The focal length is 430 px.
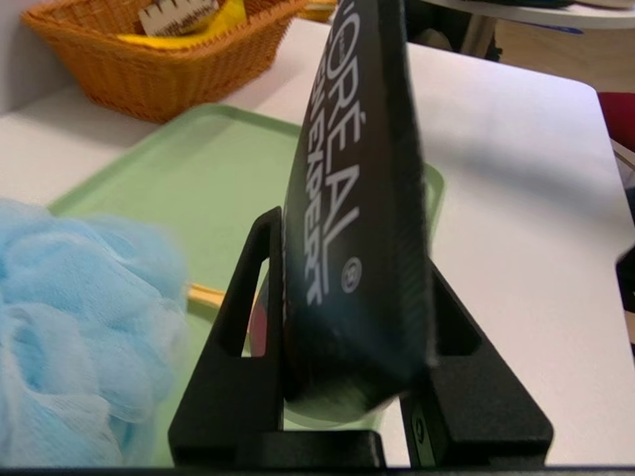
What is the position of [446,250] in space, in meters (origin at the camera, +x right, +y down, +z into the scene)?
(0.101, 0.010, 0.345)

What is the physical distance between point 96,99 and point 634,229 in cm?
54.5

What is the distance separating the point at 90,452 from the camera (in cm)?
13.5

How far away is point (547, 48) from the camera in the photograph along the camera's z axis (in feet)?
9.521

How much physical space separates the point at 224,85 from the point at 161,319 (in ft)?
1.205

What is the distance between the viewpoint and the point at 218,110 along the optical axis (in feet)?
1.503

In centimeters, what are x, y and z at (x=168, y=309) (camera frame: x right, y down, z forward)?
(-6.3, 3.0, 17.6)

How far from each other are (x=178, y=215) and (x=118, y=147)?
12.8cm

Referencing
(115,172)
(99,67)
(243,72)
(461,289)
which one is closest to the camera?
(461,289)

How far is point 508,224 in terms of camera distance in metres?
0.380

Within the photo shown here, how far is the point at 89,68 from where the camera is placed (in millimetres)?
406

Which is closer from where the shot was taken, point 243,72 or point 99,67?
point 99,67

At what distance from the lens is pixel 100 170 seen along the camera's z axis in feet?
1.137

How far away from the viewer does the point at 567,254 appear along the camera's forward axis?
0.360 metres

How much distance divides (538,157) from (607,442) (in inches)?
12.55

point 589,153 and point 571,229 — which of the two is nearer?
point 571,229

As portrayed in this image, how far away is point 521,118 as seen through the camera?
55.4cm

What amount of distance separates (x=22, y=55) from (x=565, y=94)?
0.696 m

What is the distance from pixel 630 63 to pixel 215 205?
3439mm

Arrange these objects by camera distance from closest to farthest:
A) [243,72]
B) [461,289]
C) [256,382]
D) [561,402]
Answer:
[256,382] < [561,402] < [461,289] < [243,72]

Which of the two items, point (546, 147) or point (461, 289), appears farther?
point (546, 147)

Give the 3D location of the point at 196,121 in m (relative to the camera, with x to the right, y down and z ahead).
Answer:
(-0.129, -0.124, 0.445)

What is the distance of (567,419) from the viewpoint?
25.1 centimetres
